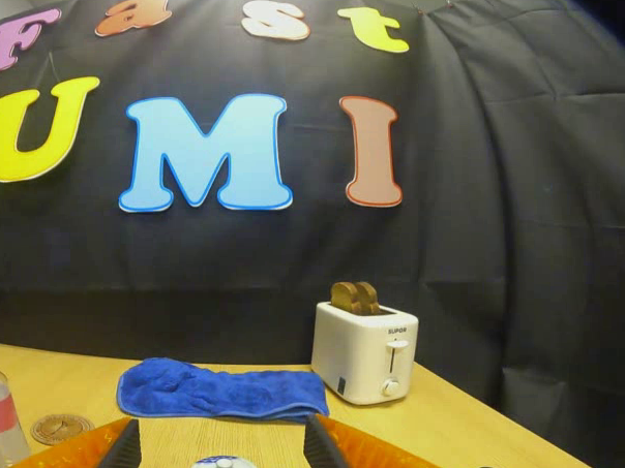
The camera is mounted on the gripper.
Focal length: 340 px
Q1. What's the camera depth reading for the spot at [63, 247]?
A1. 55.6 cm

Q2. Could you estimate how far the spot at [123, 226] is from the camera?
A2. 60.0 cm

Q3. Looking at this photo, what's the depth of the spot at [391, 420]?
A3. 42.3 cm

Q4. In terms of distance to the camera, which is greater: the spot at [169, 117] or the spot at [333, 82]?
A4. the spot at [333, 82]

Q5. Report the depth value at the spot at [398, 229].
A5. 77.8 cm

Q6. How far does the camera sit from the spot at [95, 251]?
A6. 57.8 cm

